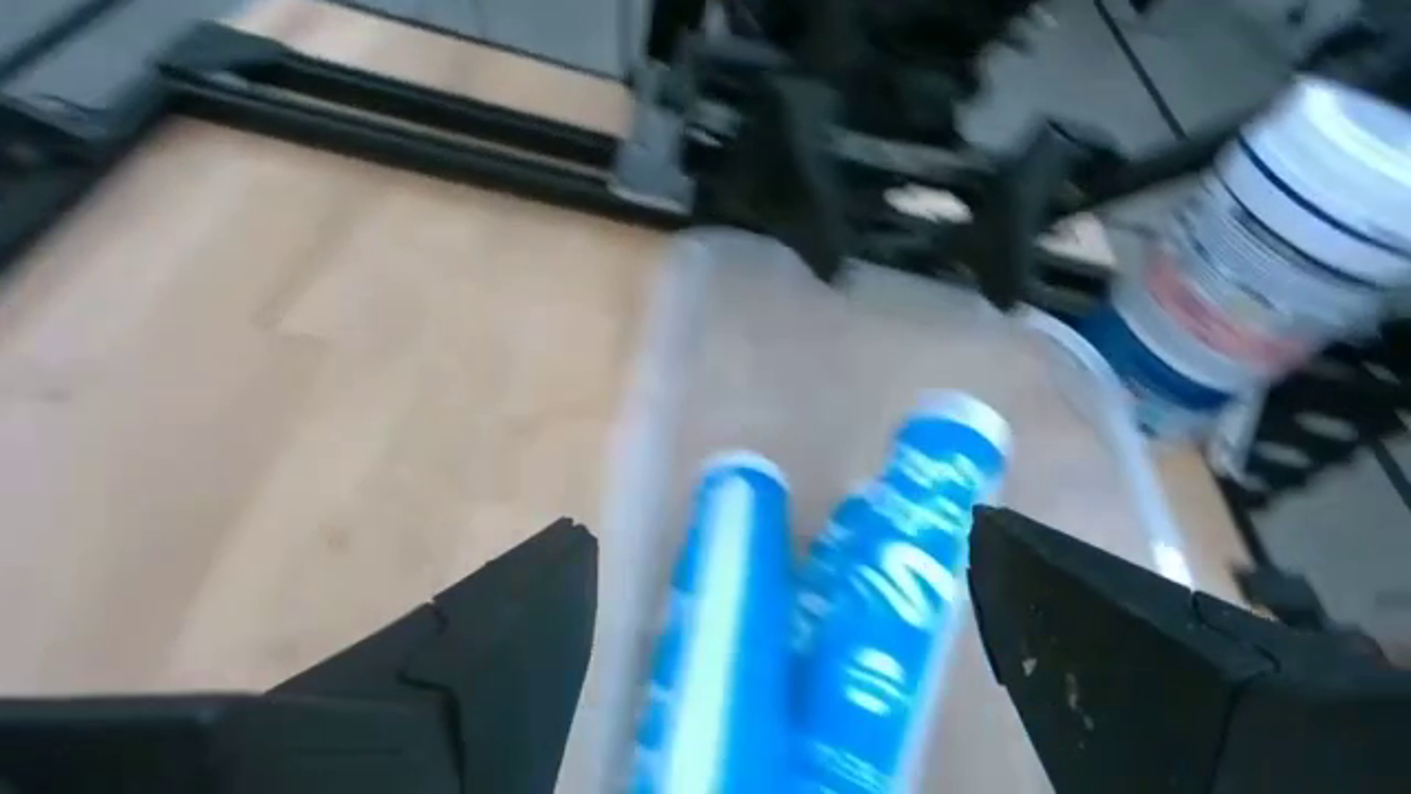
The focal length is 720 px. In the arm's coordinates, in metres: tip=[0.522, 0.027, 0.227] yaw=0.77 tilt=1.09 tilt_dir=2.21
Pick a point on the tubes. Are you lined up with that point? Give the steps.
Tubes: at (869, 596)
Spot straight below the gripper: below the picture
Gap right in the picture: about 0.087 m
Gap up in the picture: about 0.069 m
Picture right, in the arm's axes = (cos(yaw), sin(yaw)) = (cos(0.77), sin(0.77)) = (0.718, 0.696)
Picture up, in the arm's axes = (-sin(yaw), cos(yaw)) = (-0.696, 0.718)
Move = gap right * picture right + gap up * picture up = 0.087 * (0.718, 0.696) + 0.069 * (-0.696, 0.718) = (0.014, 0.110) m
Goal = tip + move = (0.522, 0.027) + (0.014, 0.110) = (0.536, 0.137) m
Distance to move = sqrt(0.014^2 + 0.110^2) = 0.111 m
Lined up (within 0.02 m)? 0.111 >= 0.02, so no
